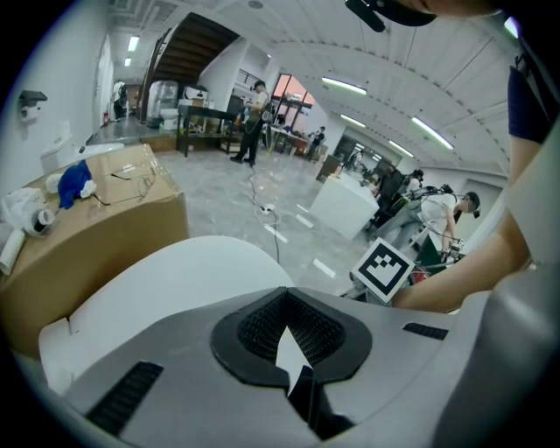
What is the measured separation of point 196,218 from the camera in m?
1.049

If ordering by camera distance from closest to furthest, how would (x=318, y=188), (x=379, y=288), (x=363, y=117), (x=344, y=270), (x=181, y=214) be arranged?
(x=379, y=288)
(x=181, y=214)
(x=344, y=270)
(x=318, y=188)
(x=363, y=117)

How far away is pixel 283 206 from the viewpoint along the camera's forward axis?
1.688 metres

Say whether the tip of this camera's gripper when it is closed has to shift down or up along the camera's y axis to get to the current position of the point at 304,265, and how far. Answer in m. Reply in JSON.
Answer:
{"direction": "down", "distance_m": 0.306}

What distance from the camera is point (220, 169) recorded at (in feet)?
6.204

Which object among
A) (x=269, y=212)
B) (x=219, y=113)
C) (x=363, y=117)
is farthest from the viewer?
(x=363, y=117)

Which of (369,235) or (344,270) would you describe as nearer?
(344,270)

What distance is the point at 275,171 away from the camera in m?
2.635

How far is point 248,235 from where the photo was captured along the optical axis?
112.8 centimetres

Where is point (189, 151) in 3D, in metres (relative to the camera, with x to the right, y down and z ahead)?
(-1.799, -1.384, 2.052)

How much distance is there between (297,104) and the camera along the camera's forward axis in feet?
12.218

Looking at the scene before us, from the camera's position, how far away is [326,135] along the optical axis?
452.7 centimetres

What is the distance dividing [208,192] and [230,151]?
5.821ft

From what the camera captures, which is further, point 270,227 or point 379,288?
point 270,227

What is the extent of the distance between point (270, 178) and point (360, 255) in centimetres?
183.3

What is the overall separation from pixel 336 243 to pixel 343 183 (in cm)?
76.4

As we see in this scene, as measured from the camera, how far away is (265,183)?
80.37 inches

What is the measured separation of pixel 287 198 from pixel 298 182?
0.877m

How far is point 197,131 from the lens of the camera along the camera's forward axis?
6.501 ft

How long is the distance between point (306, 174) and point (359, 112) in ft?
11.882

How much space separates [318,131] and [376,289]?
17.827 ft

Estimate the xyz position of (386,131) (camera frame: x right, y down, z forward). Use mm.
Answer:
(3982, -3581, 3756)

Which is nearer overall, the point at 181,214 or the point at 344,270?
the point at 181,214

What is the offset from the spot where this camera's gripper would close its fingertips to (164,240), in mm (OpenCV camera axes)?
(-334, -9, 180)

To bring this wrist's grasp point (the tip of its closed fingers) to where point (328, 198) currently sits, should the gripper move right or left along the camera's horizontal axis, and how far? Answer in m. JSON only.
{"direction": "right", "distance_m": 0.567}

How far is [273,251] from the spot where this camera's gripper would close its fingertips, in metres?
1.014

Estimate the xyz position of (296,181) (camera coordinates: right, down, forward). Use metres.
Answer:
(0.258, -0.856, 2.605)
